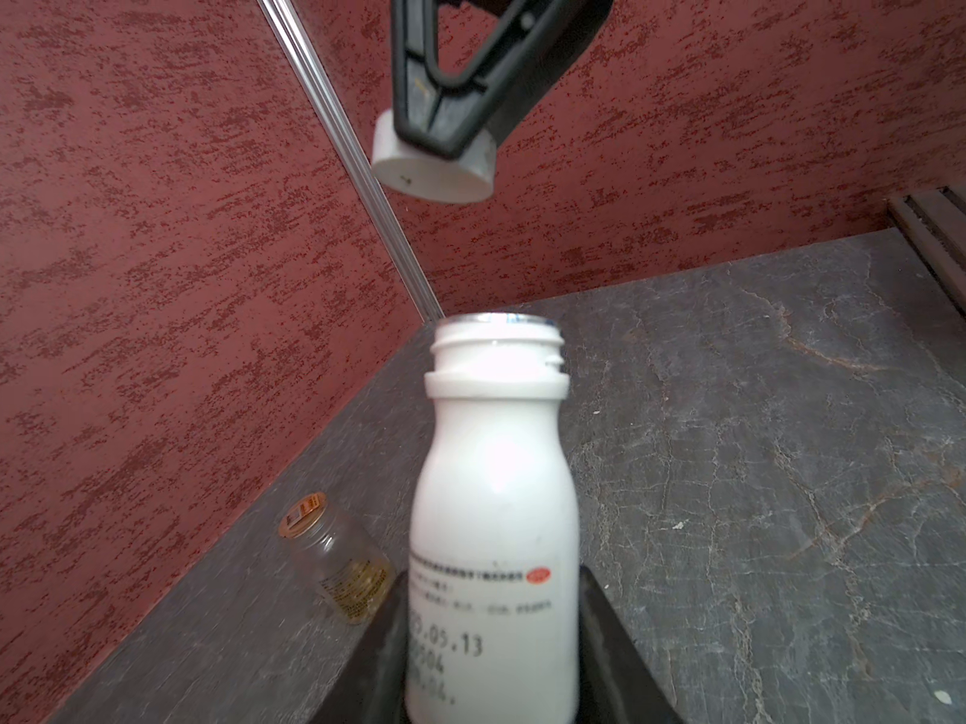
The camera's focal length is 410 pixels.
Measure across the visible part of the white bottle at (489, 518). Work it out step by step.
Actual size ≈ 3.1 cm
Edge pixels: (411, 518), (577, 519)
Size in the image = √((577 − 411)² + (519 − 518)²) = 166 px
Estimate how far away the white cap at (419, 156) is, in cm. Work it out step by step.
Actual size ≈ 3.0 cm
Edge pixels: (373, 147), (494, 172)
Size in the image = √((494 − 373)² + (172 − 147)²) = 124 px
Distance from the camera = focal length × actual size / size in the image = 410 × 3.0 / 124 = 9.9 cm
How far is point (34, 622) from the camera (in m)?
0.39
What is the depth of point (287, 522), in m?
0.30
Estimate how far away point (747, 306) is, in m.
0.44
